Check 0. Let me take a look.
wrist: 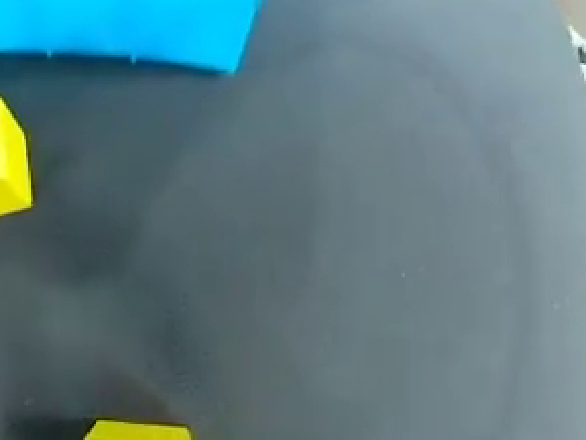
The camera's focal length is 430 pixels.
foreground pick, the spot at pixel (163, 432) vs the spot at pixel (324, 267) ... the spot at pixel (163, 432)
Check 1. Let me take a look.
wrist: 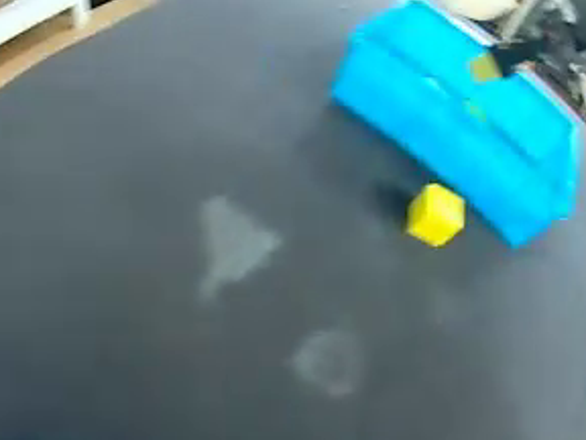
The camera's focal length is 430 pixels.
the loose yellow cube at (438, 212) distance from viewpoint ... 31.0 centimeters
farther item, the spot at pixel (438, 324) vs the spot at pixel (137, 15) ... the spot at pixel (137, 15)
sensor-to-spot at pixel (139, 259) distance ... 25.8 centimeters
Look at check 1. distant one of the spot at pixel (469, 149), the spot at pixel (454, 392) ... the spot at pixel (469, 149)
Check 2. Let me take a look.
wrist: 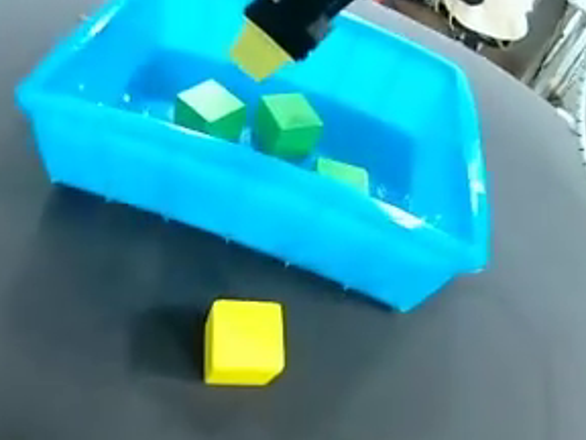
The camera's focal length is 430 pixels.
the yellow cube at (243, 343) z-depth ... 17.0 centimeters
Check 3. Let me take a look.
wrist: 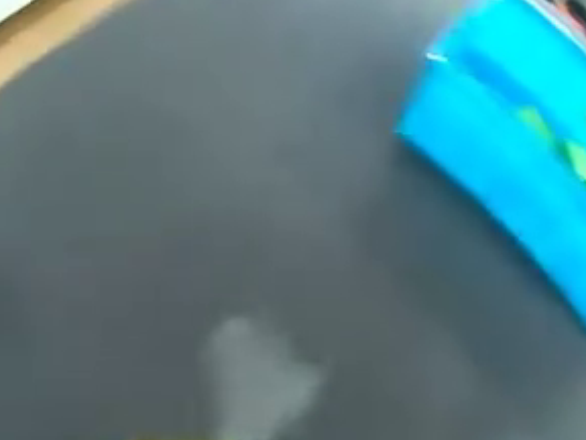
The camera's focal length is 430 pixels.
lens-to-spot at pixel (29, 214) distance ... 20.5 centimeters
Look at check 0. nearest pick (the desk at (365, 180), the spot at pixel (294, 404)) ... the spot at pixel (294, 404)
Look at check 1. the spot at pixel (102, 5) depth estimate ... 154.0 centimeters
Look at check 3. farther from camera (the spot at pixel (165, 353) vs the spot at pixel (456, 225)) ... the spot at pixel (456, 225)
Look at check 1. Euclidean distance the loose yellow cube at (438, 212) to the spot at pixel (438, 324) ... 8.1 centimeters
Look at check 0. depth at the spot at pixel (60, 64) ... 14.7 centimeters
